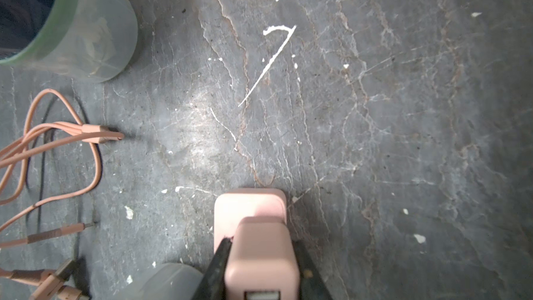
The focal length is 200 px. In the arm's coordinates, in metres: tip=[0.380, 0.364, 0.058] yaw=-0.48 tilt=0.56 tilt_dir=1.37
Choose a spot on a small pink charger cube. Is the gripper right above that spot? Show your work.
Small pink charger cube: at (260, 259)
Spot straight below the gripper: (266, 248)
Gap right in the image ≈ 0.003 m
Gap up in the image ≈ 0.009 m (measured in the arm's xy plane; from this camera angle, the point appears below the landing spot)
Image right, in the arm's axes = (cos(yaw), sin(yaw)) = (cos(-0.48), sin(-0.48)) = (0.887, -0.462)
Image up, in the arm's axes = (-sin(yaw), cos(yaw)) = (0.462, 0.887)
Move = gap right × image right + gap up × image up = 0.003 × (0.887, -0.462) + 0.009 × (0.462, 0.887) = (0.007, 0.007) m
Target = tip + move = (0.380, 0.364) + (0.007, 0.007) = (0.387, 0.371) m
Distance to move = √(0.007² + 0.007²) = 0.010 m
Lined up (within 0.02 m)? 0.010 < 0.02, so yes
